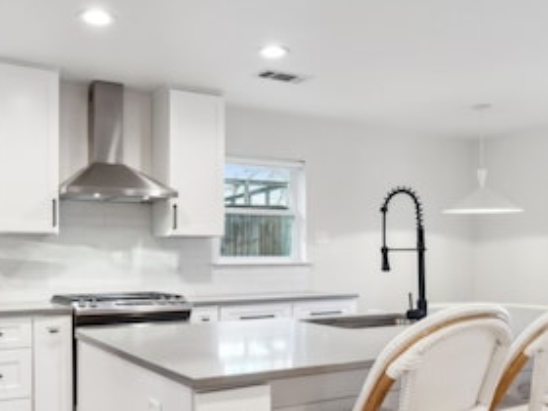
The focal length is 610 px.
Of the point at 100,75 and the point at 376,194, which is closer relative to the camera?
the point at 100,75

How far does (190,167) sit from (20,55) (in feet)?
4.35

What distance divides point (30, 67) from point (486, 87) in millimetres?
3161

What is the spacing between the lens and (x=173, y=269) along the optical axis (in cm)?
459

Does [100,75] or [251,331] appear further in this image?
[100,75]

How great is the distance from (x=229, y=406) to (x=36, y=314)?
2.33m

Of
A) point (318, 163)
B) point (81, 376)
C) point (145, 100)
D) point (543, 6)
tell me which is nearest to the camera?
point (81, 376)

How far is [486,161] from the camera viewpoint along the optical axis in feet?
21.5

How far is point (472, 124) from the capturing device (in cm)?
592

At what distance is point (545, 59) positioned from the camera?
4.06m

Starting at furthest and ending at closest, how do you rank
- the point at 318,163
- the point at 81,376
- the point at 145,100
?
1. the point at 318,163
2. the point at 145,100
3. the point at 81,376

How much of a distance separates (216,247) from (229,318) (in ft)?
2.72

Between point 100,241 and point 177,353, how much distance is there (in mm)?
2730

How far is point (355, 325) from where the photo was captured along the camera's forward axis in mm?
2949

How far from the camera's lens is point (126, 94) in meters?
4.48

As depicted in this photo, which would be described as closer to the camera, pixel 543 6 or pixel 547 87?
pixel 543 6

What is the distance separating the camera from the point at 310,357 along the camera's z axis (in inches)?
67.3

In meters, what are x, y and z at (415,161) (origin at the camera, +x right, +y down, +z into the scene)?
(1.37, -0.41, 6.20)

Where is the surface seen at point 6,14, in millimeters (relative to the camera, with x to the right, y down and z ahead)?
(-1354, -951, 3090)

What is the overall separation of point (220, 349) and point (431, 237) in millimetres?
4813

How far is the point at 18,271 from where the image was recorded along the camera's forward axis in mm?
3952

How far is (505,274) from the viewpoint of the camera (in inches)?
244

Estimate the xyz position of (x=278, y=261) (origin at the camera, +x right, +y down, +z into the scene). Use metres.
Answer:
(0.03, 0.49, 5.20)
